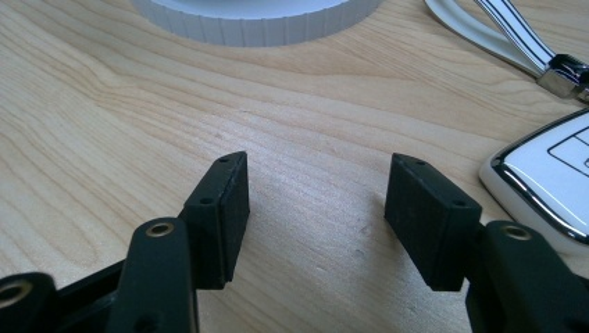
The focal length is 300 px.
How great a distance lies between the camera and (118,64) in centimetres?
14.5

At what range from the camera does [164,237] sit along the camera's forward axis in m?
0.061

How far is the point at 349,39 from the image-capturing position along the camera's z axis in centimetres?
15.4

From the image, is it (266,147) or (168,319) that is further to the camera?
(266,147)

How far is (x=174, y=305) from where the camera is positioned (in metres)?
0.046

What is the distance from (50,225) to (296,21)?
13.0 centimetres

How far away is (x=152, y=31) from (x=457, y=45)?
0.518 feet

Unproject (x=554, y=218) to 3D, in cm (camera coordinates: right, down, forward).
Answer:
(8.0, 1.6, 9.2)

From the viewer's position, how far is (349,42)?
153 mm

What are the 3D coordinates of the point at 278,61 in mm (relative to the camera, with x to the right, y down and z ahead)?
(-7, -51, 146)

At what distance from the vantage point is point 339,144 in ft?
0.403

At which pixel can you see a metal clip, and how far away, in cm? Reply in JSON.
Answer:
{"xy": [518, 32], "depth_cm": 13.9}

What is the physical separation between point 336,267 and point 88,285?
0.224 ft

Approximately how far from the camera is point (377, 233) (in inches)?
4.12

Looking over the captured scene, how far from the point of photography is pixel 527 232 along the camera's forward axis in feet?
0.207

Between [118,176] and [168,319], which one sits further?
[118,176]

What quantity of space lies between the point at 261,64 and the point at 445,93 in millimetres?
86

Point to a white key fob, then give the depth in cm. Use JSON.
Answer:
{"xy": [549, 172], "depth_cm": 9.8}
